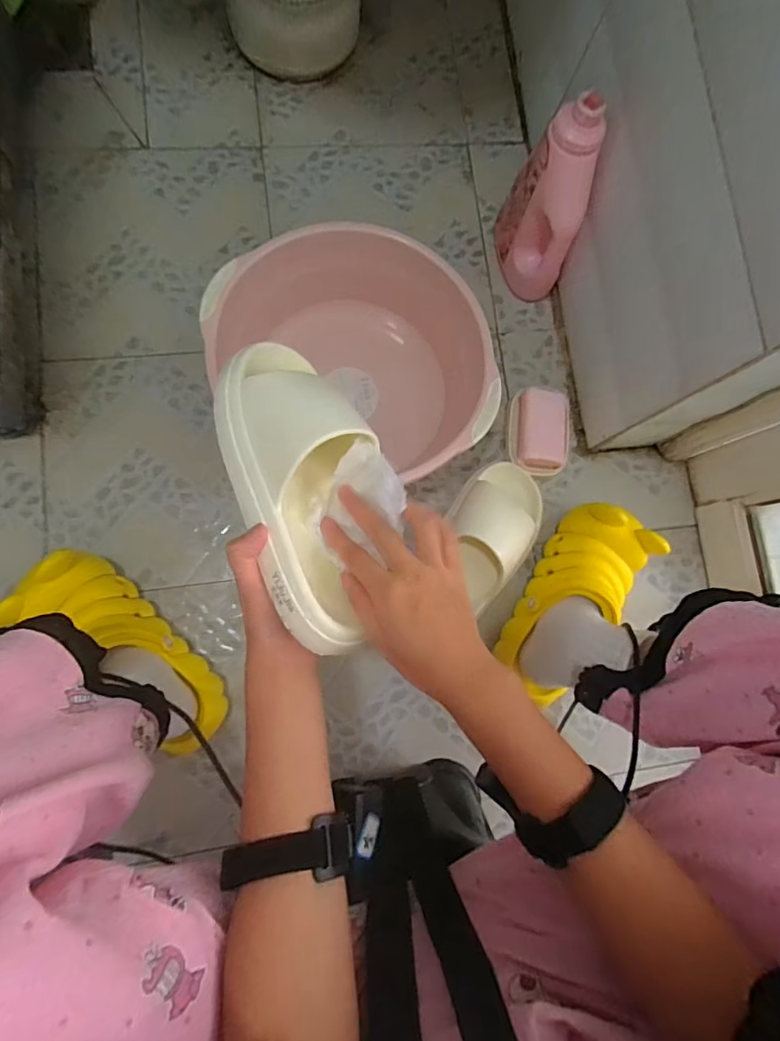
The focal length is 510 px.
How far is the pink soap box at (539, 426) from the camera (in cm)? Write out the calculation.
Opposite edges: (539, 387), (539, 477)
Real size ≈ 11.9 cm
Size in pixels = 477 - 387 = 90 px
Depth = focal length * real size / size in pixels = 510 * 11.9 / 90 = 67.4 cm
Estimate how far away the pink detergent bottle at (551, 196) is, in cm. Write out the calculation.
Opposite edges: (594, 92), (509, 291)
Real size ≈ 26.4 cm
Size in pixels = sqrt((594 - 509)^2 + (291 - 92)^2) = 216 px
Depth = focal length * real size / size in pixels = 510 * 26.4 / 216 = 62.3 cm
